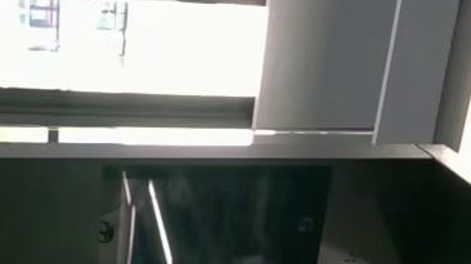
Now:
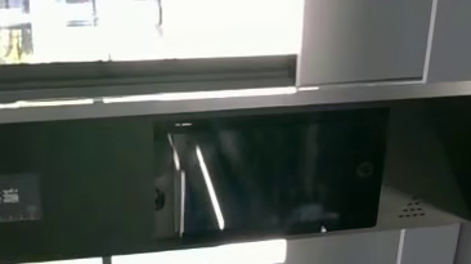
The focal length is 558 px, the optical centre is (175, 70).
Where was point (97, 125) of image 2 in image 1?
[48, 164]
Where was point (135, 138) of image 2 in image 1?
[85, 178]
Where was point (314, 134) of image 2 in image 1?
[261, 187]
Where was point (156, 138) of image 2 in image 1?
[105, 178]
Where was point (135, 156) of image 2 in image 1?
[84, 198]
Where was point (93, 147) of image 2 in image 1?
[42, 186]
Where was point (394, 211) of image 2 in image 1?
out of view
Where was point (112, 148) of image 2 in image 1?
[61, 189]
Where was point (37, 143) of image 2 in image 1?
out of view
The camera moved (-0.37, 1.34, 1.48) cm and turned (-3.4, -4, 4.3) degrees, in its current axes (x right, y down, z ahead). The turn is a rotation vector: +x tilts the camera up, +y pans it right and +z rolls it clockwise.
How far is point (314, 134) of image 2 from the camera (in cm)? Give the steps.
In image 1: (261, 187)
Lens distortion: small
Without the rotation = (261, 187) rotated by (3.4, 4, -4.3) degrees = (308, 146)
Disparity in y = 146 − 134 = 12 px
Pixels from centre = 146 − 70 = 76 px
Depth = (focal length × move down − pixels from centre × move ahead) / disparity = (558 × 1.34 − 76 × 1.48) / 12 = (747.72 − 112.48) / 12 = 635.24 / 12 = 52.9 cm
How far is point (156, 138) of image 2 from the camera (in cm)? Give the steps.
In image 1: (105, 178)
Lens distortion: small
Without the rotation = (105, 178) rotated by (3.4, 4, -4.3) degrees = (152, 147)
Disparity in y = 147 − 138 = 9 px, too small to triangulate
Estimated depth ≈ 51.6 cm
